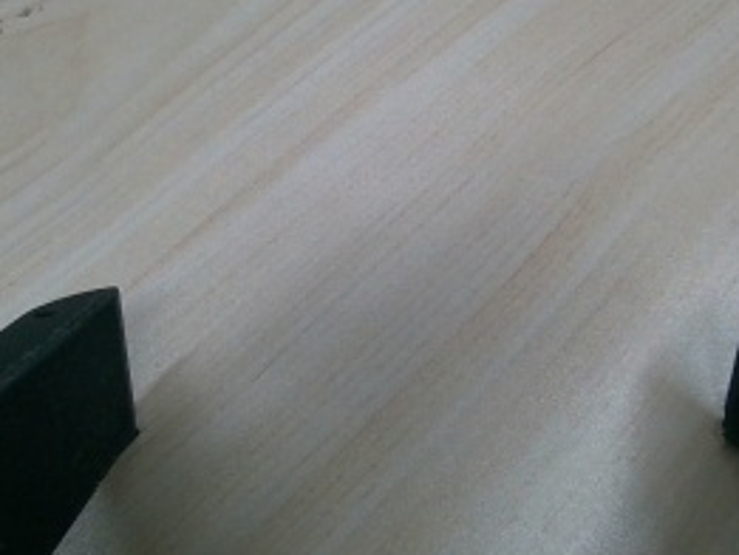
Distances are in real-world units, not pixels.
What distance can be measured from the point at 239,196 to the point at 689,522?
0.09 m

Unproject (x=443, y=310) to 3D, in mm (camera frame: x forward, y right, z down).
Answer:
(106, 13, 6)

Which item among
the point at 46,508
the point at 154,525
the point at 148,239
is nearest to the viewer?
the point at 46,508

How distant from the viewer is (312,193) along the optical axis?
0.383ft

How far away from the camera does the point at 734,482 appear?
0.09m

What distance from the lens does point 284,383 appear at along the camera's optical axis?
101mm

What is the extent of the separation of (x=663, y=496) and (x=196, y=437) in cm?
7.2

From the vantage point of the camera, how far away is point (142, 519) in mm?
92

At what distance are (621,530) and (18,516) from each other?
0.08m

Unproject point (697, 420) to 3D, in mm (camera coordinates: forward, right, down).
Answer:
(98, 52, 23)

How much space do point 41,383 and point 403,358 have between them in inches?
2.15

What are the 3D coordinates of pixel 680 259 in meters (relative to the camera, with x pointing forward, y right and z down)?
(0.110, 0.056, -0.003)

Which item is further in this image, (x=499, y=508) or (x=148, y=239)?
(x=148, y=239)

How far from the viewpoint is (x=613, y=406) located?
0.10 meters

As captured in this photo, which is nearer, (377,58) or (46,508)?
(46,508)

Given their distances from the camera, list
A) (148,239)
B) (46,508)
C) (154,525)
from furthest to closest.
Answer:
(148,239), (154,525), (46,508)

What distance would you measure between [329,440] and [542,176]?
64mm

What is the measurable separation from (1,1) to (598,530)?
0.537ft

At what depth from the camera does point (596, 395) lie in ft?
0.33

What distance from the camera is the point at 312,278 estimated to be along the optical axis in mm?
109

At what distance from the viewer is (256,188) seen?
117mm

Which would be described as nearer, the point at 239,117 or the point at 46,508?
the point at 46,508

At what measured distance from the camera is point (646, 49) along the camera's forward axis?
0.13m
